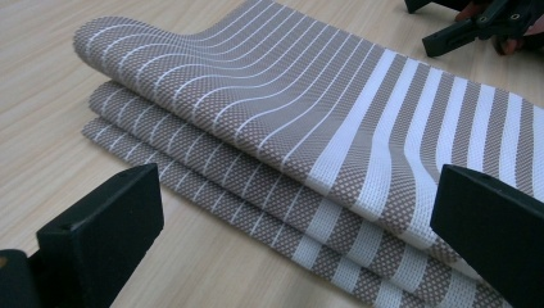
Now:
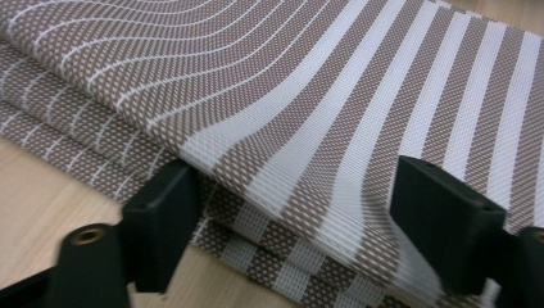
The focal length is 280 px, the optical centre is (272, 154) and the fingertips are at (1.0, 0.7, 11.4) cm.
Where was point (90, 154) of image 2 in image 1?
[194, 176]
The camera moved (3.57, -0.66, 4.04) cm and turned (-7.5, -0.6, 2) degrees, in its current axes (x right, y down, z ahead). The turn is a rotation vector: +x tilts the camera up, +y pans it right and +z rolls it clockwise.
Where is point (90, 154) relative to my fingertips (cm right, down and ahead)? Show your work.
Match in image 1: (194, 176)
Lens distortion: small
Without the rotation = (194, 176) rotated by (7.5, 0.6, -2) degrees = (198, 142)
Parallax in x = 198 - 90 = 108 px
Pixels from centre = 198 - 272 = -74 px
Depth = (focal length * move right - pixels from centre * move ahead) / parallax = (280 * 3.57 - (-74) * 4.04) / 108 = (999.6 - (-298.96)) / 108 = 1298.56 / 108 = 12.0 cm
Right of the camera = (x - centre x) * depth / focal length = (90 - 272) * 12.0 / 280 = -7.8 cm
Down from the camera = (y - centre y) * depth / focal length = (154 - 154) * 12.0 / 280 = 0.0 cm
Offset = (right, down, depth) - fingertips = (-7.8, 0.0, 12.0) - (1.0, 0.7, 11.4) = (-8.8, -0.7, 0.6) cm
Between the fingers? no
